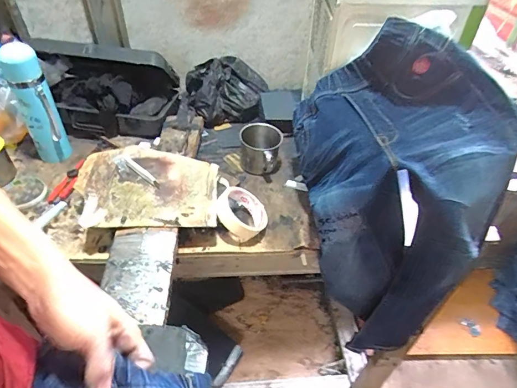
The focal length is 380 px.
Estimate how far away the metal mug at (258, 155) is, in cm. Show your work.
Edges: (267, 123), (267, 181)
True size: about 11.7 cm
Size in pixels = 181 - 123 = 58 px
Depth = focal length * true size / size in pixels = 380 * 11.7 / 58 = 76.7 cm
